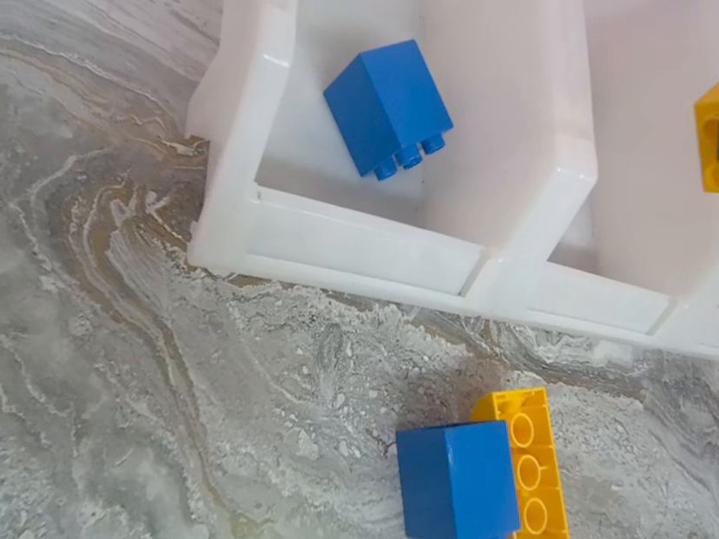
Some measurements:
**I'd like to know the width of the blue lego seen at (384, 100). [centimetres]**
~4 cm

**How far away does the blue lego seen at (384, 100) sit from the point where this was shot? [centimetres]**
~23 cm

